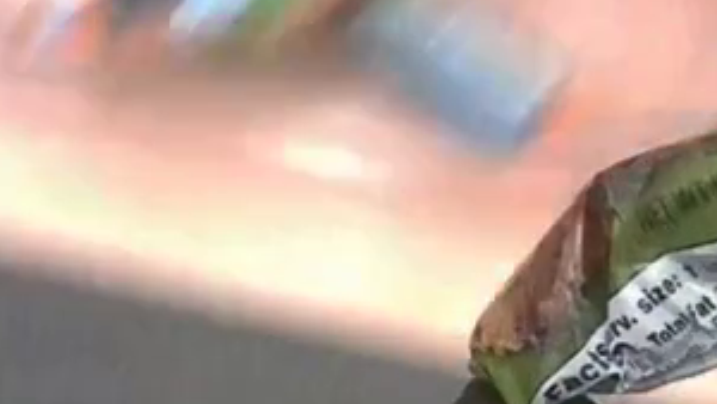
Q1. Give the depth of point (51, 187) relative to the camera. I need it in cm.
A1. approx. 25 cm

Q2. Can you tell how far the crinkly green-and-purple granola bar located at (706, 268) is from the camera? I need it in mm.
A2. approx. 86 mm

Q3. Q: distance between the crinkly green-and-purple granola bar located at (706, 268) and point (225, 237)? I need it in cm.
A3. approx. 18 cm

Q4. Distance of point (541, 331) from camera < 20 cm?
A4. yes

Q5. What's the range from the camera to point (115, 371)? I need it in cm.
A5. approx. 24 cm

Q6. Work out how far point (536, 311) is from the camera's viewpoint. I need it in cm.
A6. approx. 10 cm

